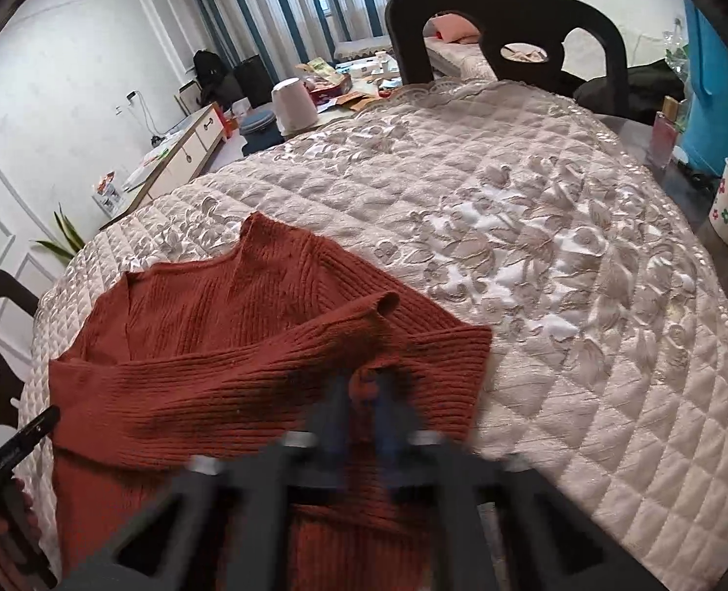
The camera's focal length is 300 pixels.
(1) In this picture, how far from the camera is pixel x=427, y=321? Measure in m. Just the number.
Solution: 0.143
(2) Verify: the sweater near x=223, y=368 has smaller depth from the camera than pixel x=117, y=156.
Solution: yes
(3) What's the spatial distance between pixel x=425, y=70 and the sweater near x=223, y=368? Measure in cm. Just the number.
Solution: 38.4
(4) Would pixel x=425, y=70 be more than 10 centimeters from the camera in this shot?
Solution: yes
